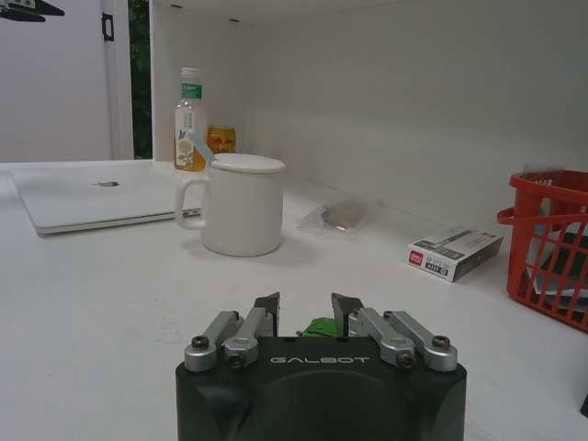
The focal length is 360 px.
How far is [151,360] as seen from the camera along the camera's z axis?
22.6cm

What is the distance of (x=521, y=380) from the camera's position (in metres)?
0.24

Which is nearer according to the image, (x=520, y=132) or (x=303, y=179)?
(x=520, y=132)

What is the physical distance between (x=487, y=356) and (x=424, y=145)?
0.39 m

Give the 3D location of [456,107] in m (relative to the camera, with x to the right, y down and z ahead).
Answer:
(0.244, -0.171, 0.522)

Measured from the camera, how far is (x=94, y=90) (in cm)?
218.9

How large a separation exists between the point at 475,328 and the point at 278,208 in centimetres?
22.0

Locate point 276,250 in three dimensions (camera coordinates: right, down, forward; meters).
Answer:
(-0.015, 0.031, 0.414)

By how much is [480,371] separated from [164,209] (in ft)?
1.28

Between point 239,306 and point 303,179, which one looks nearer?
point 239,306

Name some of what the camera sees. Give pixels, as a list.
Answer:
- green toy car (321, 326)

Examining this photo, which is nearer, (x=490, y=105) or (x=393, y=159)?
(x=490, y=105)

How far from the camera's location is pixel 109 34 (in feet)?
7.05

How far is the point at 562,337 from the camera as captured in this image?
0.29m

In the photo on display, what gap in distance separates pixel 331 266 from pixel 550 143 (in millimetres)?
317

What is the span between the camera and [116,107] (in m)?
2.30

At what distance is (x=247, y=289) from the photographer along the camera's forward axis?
32.3cm

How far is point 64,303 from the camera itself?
274 millimetres
